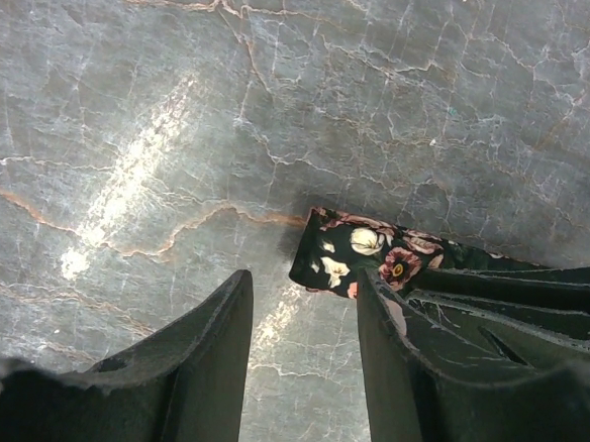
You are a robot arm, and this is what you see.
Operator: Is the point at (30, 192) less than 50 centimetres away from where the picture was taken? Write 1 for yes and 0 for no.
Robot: 1
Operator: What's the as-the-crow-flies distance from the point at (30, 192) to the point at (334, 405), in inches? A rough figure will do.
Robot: Around 8 inches.
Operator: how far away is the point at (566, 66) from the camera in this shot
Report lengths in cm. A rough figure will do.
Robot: Around 23 centimetres.
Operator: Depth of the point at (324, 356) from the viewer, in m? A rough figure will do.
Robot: Around 0.25 metres.
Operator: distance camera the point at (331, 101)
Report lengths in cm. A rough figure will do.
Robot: Around 21 centimetres.
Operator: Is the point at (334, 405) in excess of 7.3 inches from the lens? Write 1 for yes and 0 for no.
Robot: 1
